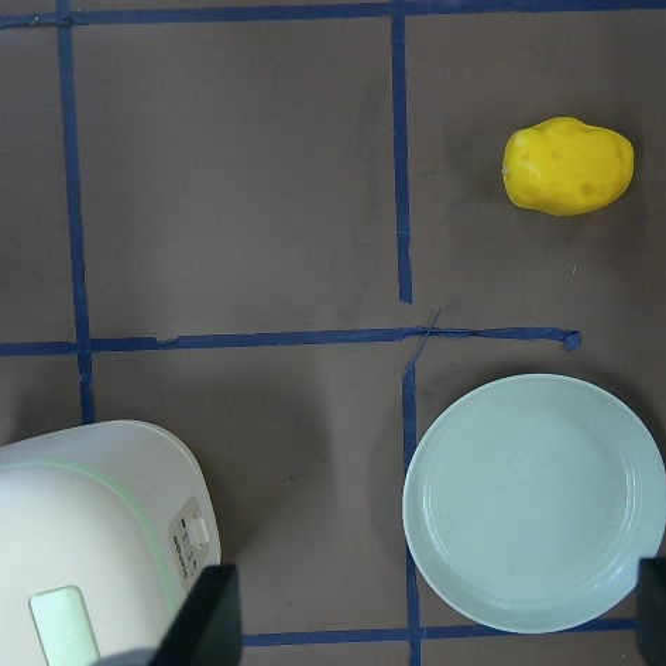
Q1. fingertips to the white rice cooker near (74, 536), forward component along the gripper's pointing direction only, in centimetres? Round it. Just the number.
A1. 16

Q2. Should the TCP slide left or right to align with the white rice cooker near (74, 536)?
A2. left

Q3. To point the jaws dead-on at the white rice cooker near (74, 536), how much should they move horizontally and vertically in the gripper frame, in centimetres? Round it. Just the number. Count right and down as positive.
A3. -17, 5

